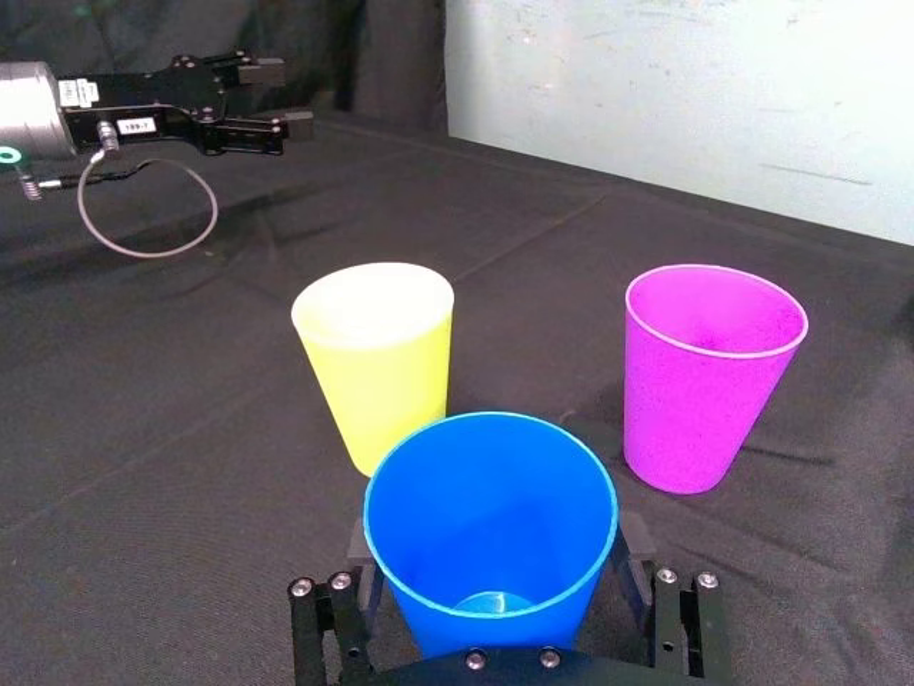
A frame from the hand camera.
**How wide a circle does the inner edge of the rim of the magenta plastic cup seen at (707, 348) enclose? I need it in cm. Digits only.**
6.1

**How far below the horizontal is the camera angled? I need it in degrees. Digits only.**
35

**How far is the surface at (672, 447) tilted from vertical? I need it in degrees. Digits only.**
7

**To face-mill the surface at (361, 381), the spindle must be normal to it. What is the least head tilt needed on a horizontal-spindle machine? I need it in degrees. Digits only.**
10

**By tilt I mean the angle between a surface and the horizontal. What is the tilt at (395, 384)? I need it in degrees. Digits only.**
80

